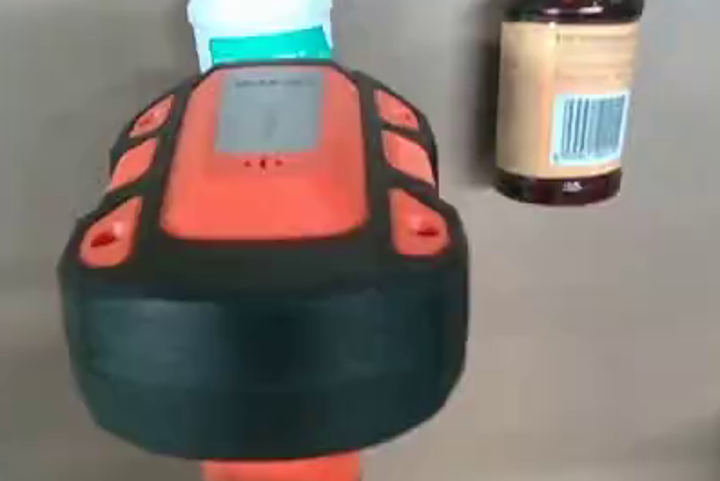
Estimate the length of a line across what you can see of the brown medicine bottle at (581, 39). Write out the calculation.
True size ~ 4.1 cm
Edges: (503, 29), (635, 47)
Size in pixels = sqrt((635 - 503)**2 + (47 - 29)**2) = 133 px
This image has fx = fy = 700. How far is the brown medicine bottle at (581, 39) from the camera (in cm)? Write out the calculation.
Distance from the camera = focal length * true size / size in pixels = 700 * 4.1 / 133 = 21.6 cm
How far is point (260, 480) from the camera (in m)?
0.108
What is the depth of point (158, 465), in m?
0.345
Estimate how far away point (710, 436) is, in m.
0.341
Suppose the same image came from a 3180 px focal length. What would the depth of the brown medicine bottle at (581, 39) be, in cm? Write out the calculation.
Distance from the camera = focal length * true size / size in pixels = 3180 * 4.1 / 133 = 98.0 cm
